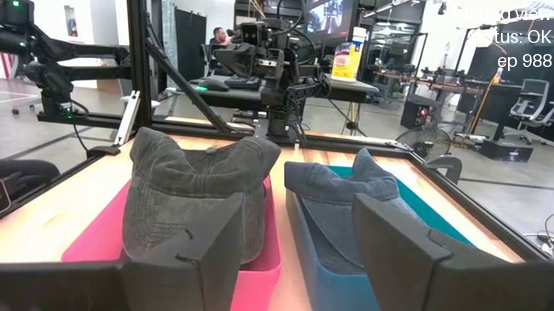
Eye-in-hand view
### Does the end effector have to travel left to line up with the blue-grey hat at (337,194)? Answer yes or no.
no

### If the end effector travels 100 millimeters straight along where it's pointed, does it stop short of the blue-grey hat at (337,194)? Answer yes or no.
yes

